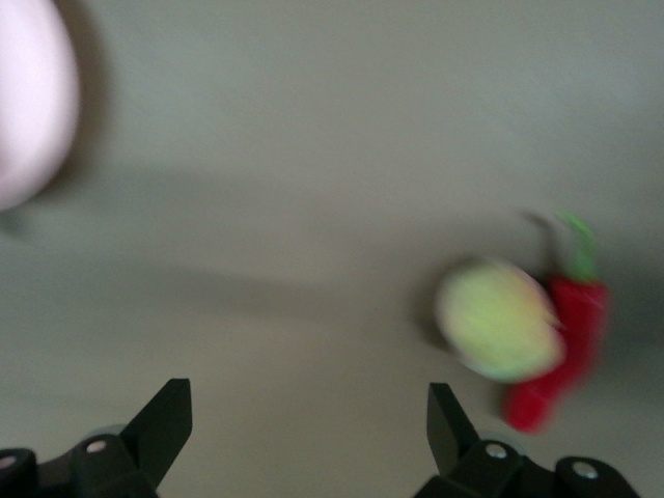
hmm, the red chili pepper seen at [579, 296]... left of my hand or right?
right

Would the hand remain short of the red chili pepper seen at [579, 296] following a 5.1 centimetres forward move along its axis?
Yes.

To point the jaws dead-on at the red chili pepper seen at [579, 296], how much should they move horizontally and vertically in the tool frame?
17.7 centimetres to the right, 2.3 centimetres up.

